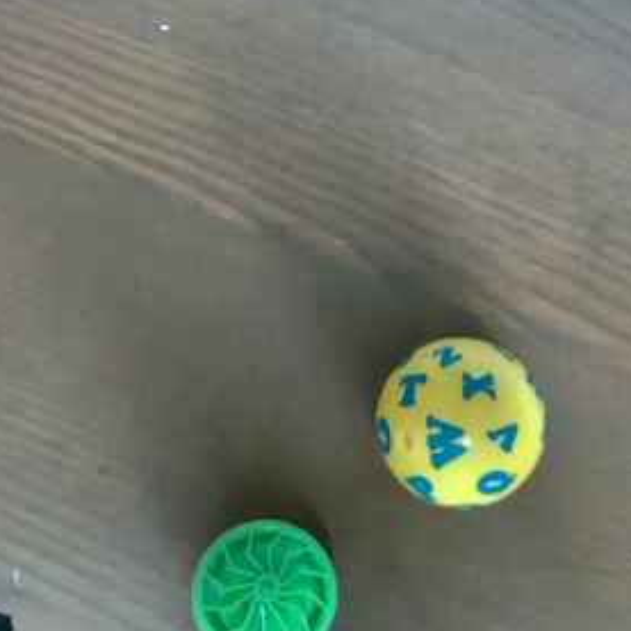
Would you mind estimating how wide the yellow ball at pixel (461, 404) is?
A. 6 cm
B. 3 cm
C. 18 cm
D. 10 cm
A
Quick one: depth of the green ribbed disc at pixel (265, 586)?
A. 47 cm
B. 153 cm
C. 26 cm
D. 85 cm
C
